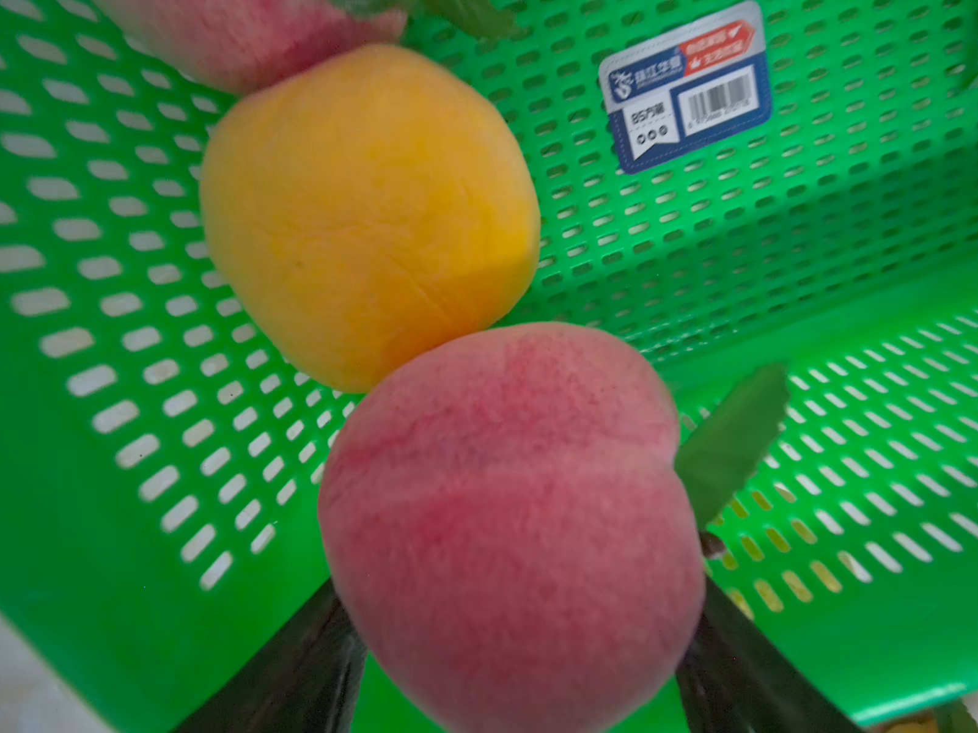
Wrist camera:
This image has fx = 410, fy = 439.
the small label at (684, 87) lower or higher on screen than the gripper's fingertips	higher
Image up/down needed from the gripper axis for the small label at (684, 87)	up
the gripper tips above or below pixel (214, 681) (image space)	above
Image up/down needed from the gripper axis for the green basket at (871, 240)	up
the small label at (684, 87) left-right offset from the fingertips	5.7 cm right
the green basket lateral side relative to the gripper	right
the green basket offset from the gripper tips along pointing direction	9.4 cm
